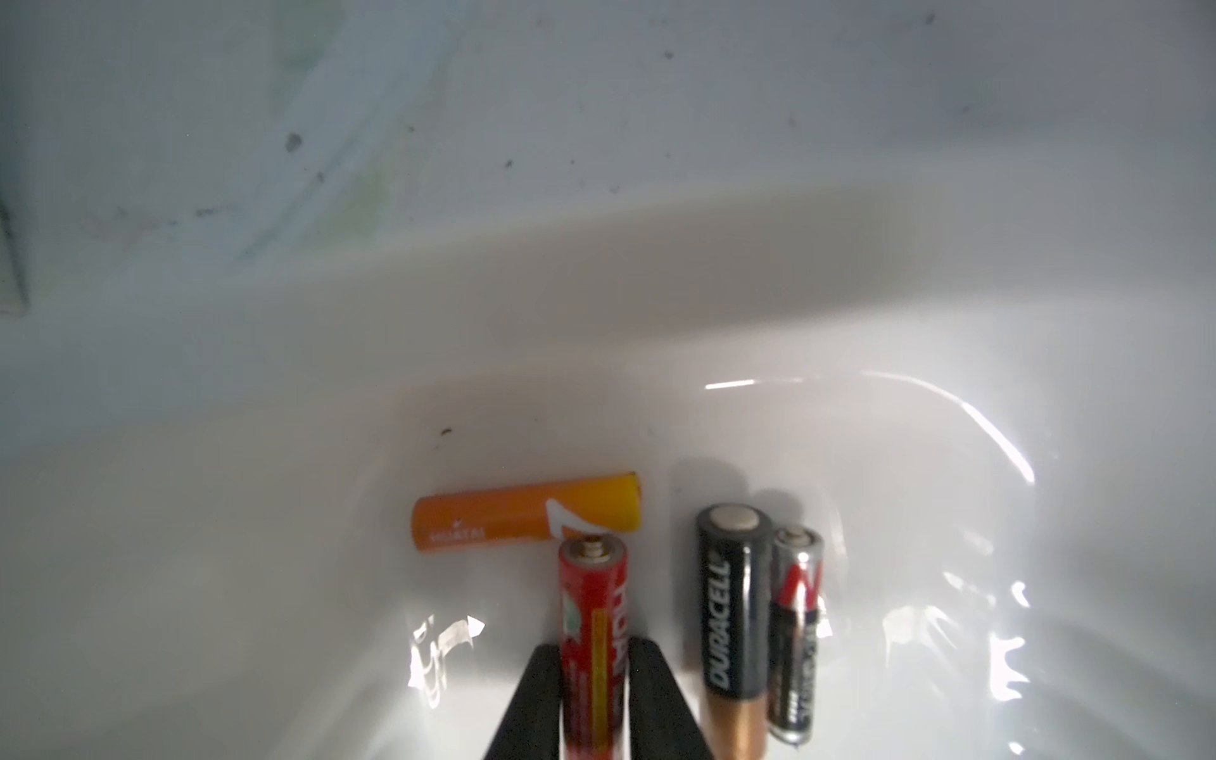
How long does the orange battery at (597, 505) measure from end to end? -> 4.3 centimetres.
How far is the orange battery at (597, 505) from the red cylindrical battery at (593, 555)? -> 0.8 centimetres.
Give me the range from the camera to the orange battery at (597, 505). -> 7.6 centimetres.
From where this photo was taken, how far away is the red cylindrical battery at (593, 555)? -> 7.5 centimetres.
